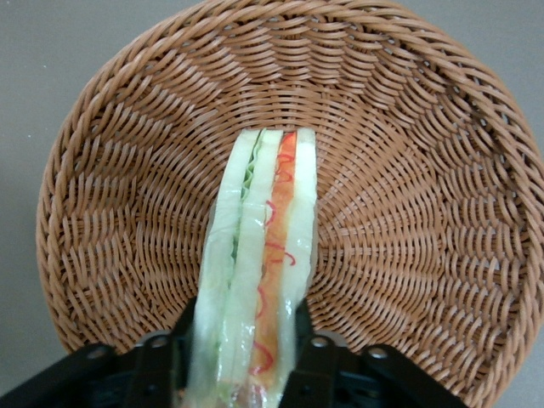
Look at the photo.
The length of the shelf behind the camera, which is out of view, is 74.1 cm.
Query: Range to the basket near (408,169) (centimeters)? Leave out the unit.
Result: 21.4
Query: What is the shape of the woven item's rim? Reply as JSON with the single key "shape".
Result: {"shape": "round"}
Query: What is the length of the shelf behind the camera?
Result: 74.1 cm
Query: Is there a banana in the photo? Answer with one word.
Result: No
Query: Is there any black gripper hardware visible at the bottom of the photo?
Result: Yes, black gripper parts can be seen at the bottom.
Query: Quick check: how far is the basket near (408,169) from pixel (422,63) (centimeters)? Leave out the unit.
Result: 6.6
